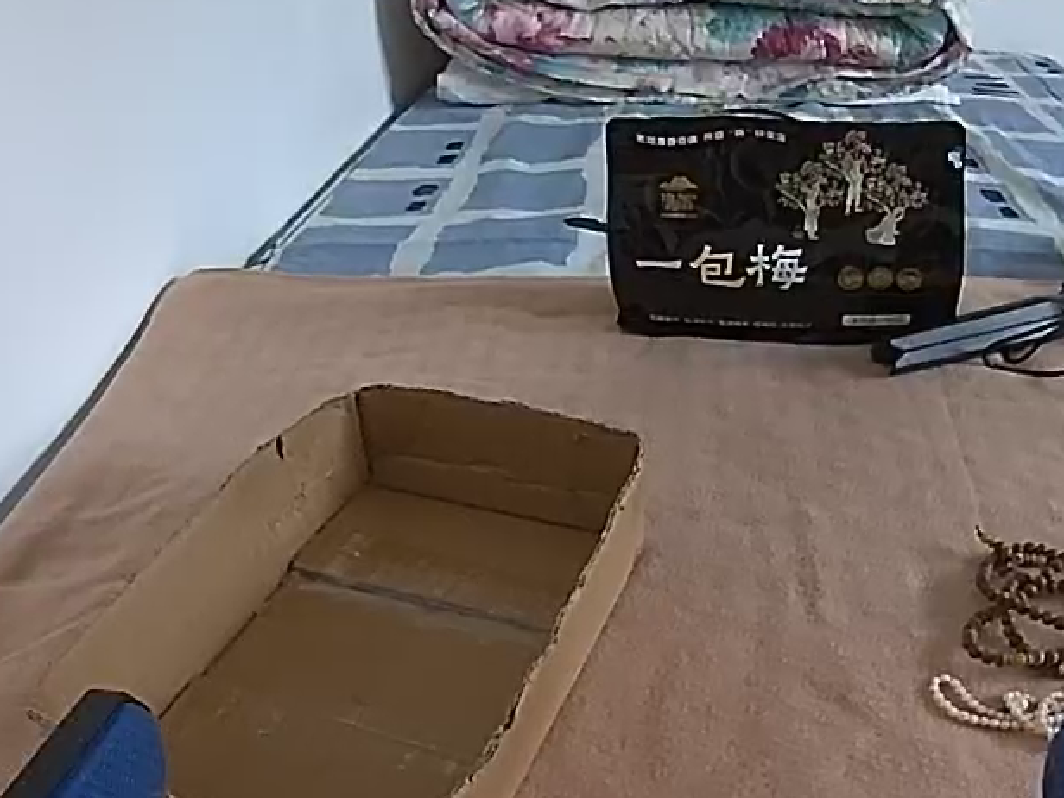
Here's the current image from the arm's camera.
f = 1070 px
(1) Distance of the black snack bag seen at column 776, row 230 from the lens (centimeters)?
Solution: 68.4cm.
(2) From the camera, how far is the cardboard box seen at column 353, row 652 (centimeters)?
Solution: 45.6cm.
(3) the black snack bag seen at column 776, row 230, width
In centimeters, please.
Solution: 14.8cm.
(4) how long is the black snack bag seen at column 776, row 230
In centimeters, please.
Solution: 23.6cm.
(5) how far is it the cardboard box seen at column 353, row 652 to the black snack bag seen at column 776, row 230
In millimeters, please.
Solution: 391mm.
